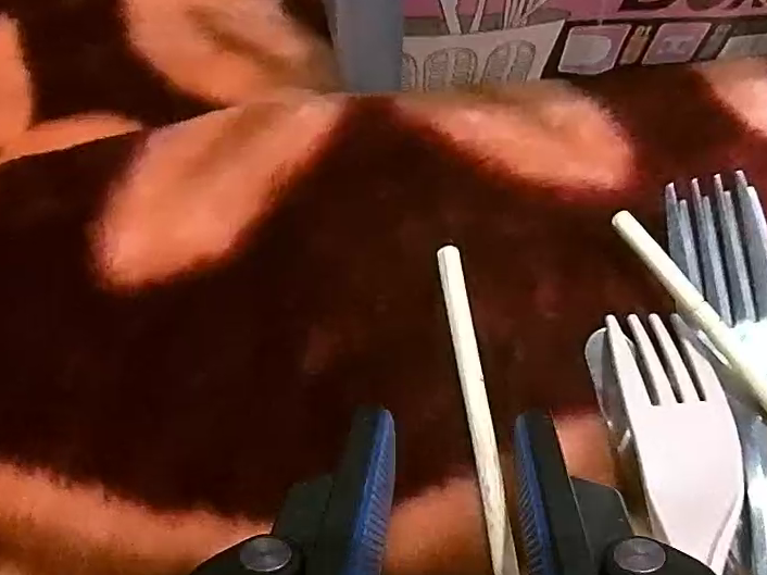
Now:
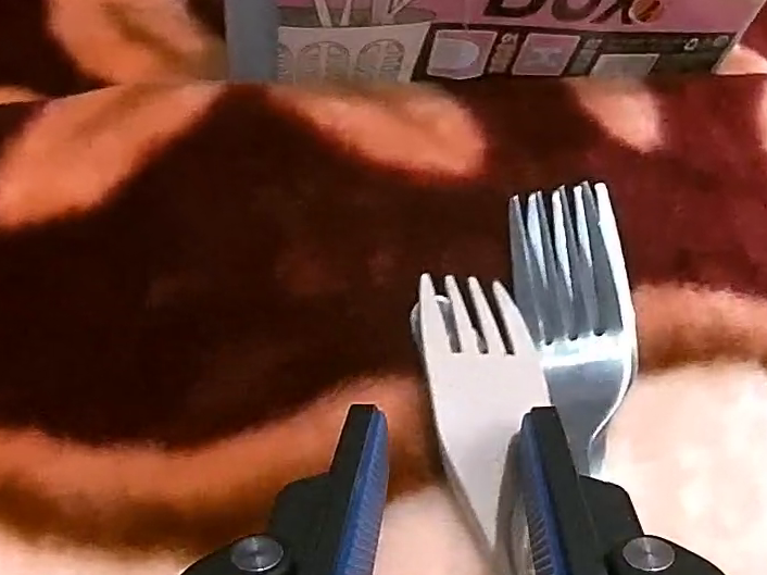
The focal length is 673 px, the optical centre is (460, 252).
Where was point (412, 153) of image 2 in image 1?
[557, 168]
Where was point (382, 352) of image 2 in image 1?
[555, 395]
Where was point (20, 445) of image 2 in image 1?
[188, 528]
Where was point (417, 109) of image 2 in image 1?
[555, 114]
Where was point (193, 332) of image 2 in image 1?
[362, 390]
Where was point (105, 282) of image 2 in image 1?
[255, 342]
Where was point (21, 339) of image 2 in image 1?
[170, 414]
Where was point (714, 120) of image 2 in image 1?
out of view
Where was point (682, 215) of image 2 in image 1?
out of view
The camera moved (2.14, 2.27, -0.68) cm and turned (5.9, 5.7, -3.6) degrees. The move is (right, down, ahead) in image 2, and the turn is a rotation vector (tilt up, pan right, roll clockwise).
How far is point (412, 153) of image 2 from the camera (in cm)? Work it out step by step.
In image 1: (557, 168)
Lens distortion: small
With the camera's turn undone = (557, 168) rotated by (-5.9, -5.7, 3.6) degrees = (492, 242)
Parallax in y = 242 − 153 = 89 px
Pixels from centre = 242 − 252 = -10 px
Depth = (focal length × move down − pixels from centre × move ahead) / parallax = (673 × 2.27 − (-10) × (-0.68)) / 89 = (1527.71 − 6.8) / 89 = 1520.91 / 89 = 17.1 cm
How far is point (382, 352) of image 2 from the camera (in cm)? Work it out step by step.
In image 1: (555, 395)
Lens distortion: small
With the camera's turn undone = (555, 395) rotated by (-5.9, -5.7, 3.6) degrees = (478, 472)
Parallax in y = 472 − 352 = 120 px
Pixels from centre = 472 − 252 = 220 px
Depth = (focal length × move down − pixels from centre × move ahead) / parallax = (673 × 2.27 − 220 × (-0.68)) / 120 = (1527.71 − (-149.6)) / 120 = 1677.31 / 120 = 14.0 cm
